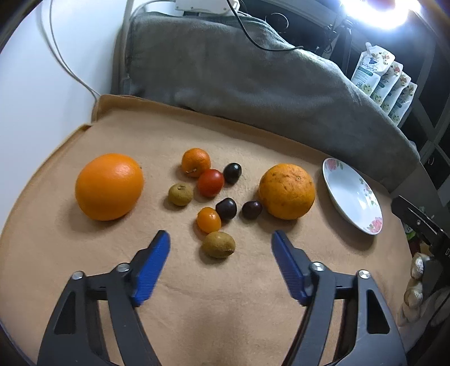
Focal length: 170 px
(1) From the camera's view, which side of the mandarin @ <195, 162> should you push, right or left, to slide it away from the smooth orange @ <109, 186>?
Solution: left
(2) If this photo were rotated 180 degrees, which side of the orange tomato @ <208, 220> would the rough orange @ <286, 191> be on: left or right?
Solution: left
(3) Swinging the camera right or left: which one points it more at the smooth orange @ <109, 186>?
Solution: left
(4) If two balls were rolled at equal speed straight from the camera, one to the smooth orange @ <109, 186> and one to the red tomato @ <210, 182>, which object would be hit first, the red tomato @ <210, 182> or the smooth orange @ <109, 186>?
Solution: the smooth orange
